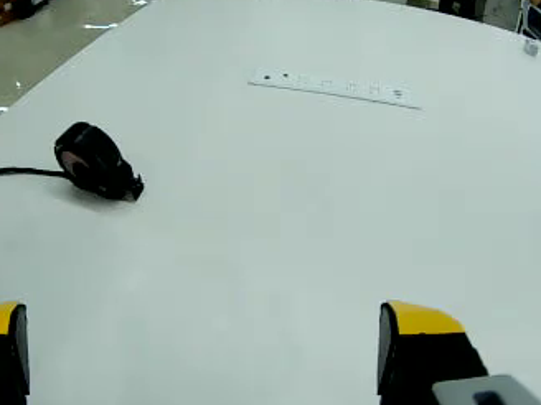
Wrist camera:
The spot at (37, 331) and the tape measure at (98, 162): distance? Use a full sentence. Measured in 3D, the distance from the spot at (37, 331) to the tape measure at (98, 162) is 0.197 m.
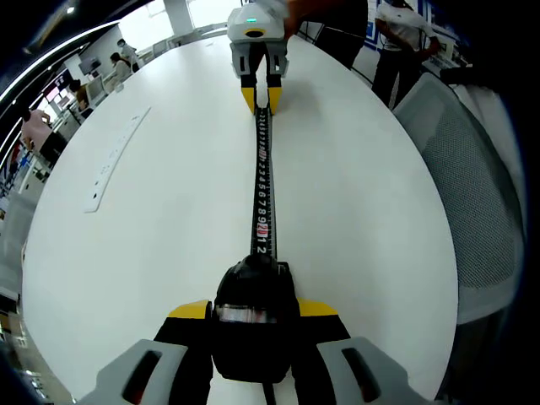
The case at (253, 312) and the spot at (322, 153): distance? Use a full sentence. Measured in 3D, the distance from the case at (253, 312) to the spot at (322, 153) is 0.208 m.
